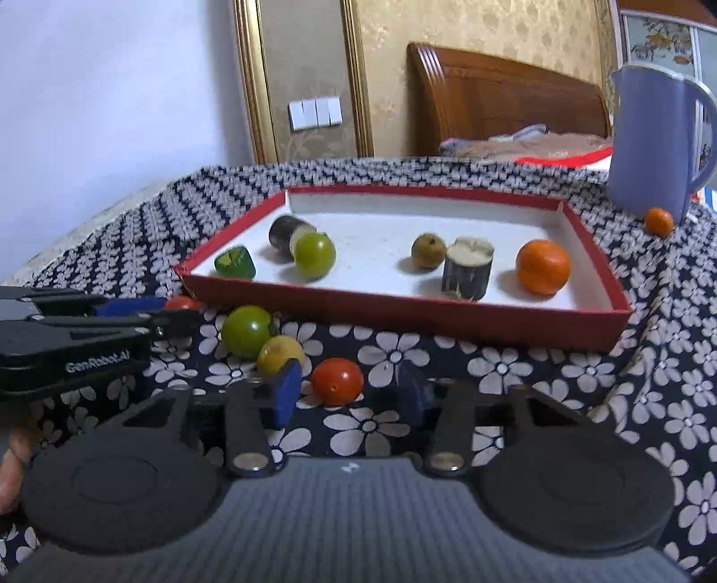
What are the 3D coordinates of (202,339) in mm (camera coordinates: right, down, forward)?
(-105, 40, 223)

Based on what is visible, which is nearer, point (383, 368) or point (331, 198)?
point (383, 368)

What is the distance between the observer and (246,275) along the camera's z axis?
0.869 feet

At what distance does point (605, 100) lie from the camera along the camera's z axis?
5.480 ft

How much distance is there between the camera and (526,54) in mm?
1292

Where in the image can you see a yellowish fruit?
(280, 354)

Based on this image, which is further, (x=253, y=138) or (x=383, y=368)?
(x=253, y=138)

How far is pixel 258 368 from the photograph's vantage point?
0.181 metres

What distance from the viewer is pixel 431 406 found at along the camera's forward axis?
0.089 meters

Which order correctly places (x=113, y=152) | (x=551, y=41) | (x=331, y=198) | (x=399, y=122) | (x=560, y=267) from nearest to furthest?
(x=560, y=267), (x=331, y=198), (x=113, y=152), (x=399, y=122), (x=551, y=41)

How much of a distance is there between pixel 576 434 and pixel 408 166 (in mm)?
560

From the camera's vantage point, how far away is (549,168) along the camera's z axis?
0.514 m

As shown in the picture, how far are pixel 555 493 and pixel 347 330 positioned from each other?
0.166 m

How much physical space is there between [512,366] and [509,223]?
0.652 feet

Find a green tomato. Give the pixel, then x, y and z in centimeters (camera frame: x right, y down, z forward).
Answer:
[247,331], at (-6.1, 2.8, 19.4)

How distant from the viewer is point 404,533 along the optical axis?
3.9 cm

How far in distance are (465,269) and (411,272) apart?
5.9 cm

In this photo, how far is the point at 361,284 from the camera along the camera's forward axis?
25.7 cm

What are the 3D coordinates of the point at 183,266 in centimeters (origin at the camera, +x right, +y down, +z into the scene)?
(-13.3, -1.4, 24.7)

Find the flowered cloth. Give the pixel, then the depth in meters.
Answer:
[516, 372], 0.167 meters
